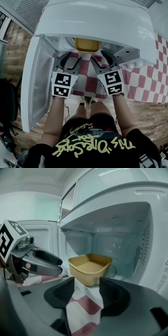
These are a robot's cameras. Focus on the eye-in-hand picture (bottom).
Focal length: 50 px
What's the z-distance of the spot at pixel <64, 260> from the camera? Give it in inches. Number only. 10.7
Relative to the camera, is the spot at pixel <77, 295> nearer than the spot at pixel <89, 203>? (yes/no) no
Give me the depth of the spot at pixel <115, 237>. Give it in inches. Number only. 11.0
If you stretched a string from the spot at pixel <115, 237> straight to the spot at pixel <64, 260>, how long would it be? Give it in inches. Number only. 12.7
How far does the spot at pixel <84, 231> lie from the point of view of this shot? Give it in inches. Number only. 12.3
